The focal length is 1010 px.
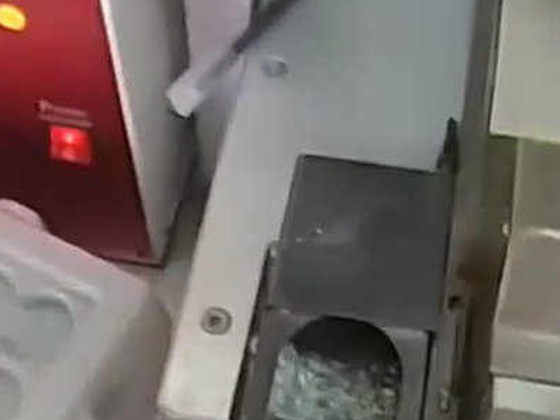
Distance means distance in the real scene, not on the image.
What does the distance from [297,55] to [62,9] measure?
4.27 inches

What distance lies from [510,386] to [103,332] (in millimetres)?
179

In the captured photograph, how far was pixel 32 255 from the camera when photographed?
1.421ft

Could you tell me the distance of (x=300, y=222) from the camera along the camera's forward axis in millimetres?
330

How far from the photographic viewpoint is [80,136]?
476 millimetres

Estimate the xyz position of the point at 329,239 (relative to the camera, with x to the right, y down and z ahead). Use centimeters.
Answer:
(1.6, 0.9, 32.4)

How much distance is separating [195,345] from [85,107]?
13.8 cm

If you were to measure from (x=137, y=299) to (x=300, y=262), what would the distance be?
12.0cm

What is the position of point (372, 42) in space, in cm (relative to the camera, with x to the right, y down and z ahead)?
(4.2, -7.7, 46.3)

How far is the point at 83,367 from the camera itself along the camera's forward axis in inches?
15.97

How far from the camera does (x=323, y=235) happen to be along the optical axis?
12.82 inches

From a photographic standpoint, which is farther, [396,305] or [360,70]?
[360,70]

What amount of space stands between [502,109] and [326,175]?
8.2cm

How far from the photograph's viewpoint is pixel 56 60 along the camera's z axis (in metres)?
0.43

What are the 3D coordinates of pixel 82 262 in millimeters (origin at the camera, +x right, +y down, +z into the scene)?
(-82, 22, 428)

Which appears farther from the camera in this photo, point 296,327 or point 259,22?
point 259,22

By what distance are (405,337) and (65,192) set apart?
0.28 meters

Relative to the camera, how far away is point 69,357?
1.343 feet

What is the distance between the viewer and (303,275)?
1.033ft

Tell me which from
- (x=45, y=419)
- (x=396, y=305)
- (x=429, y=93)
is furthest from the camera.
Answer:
(x=429, y=93)

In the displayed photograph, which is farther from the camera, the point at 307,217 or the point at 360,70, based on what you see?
the point at 360,70

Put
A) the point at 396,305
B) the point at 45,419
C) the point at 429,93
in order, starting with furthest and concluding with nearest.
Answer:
the point at 429,93, the point at 45,419, the point at 396,305

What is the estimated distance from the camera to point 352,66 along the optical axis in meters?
0.46
